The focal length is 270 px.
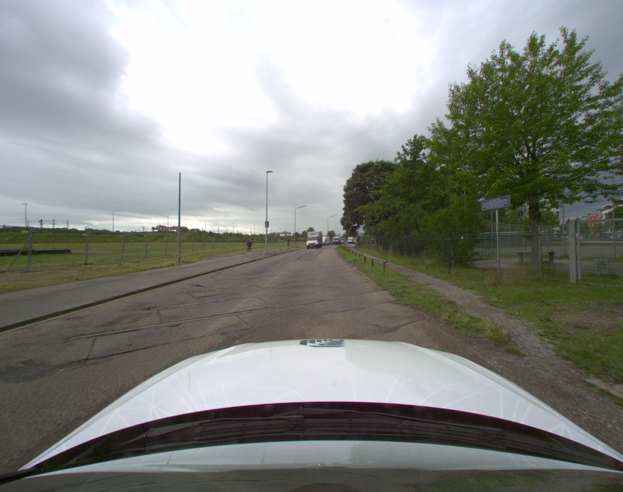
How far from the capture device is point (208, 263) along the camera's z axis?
17086 mm

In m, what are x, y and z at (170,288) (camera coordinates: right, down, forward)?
(-4.48, 1.33, 8.89)

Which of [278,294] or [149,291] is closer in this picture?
[278,294]

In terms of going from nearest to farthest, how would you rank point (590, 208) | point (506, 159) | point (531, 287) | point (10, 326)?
point (10, 326) → point (531, 287) → point (506, 159) → point (590, 208)

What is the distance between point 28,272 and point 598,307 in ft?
65.1

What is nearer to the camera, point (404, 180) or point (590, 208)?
point (590, 208)

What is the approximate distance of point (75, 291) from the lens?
8.11 meters

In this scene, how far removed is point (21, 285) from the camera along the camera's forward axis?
8960 mm

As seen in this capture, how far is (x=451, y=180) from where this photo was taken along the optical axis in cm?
1425

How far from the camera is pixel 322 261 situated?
61.2 ft

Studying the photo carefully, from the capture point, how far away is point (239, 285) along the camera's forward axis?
31.2ft

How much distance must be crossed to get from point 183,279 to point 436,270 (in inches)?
407

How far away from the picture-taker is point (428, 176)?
26253 millimetres

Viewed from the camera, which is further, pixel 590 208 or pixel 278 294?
pixel 590 208

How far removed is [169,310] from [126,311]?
88cm

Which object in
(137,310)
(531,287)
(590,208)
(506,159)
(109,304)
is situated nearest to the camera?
(137,310)

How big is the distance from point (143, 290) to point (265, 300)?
404 cm

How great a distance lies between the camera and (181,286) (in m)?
9.32

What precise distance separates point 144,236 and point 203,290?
17.5 meters

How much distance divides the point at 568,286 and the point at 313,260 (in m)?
13.8

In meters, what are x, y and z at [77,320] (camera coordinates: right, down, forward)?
(-4.49, 1.40, 5.44)

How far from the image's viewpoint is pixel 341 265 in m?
15.9

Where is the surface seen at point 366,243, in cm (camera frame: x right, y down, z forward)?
(672, -34, 3305)
